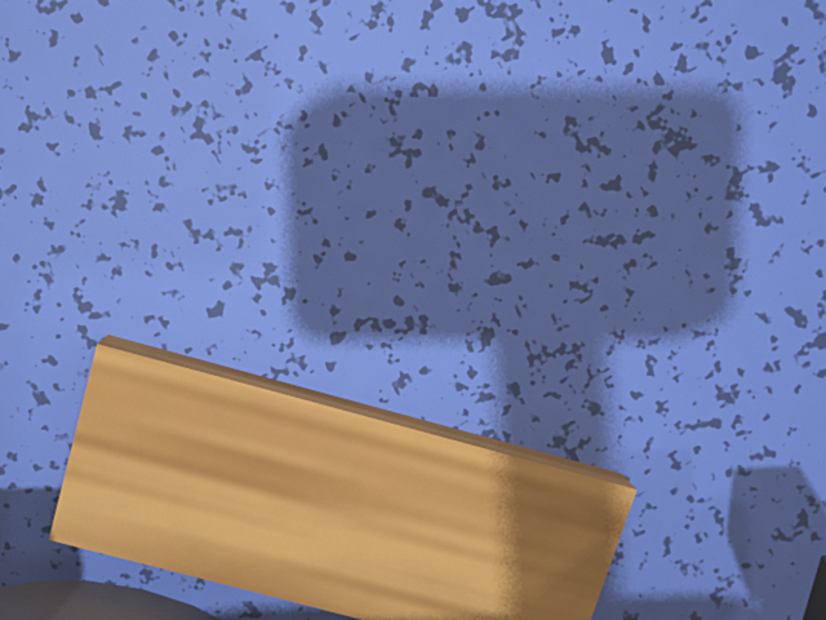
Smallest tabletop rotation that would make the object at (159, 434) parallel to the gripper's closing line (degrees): 17
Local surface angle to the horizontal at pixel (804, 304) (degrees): 0
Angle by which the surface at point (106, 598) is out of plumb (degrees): 0
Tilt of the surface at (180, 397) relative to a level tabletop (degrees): 0
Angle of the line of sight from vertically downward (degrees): 11
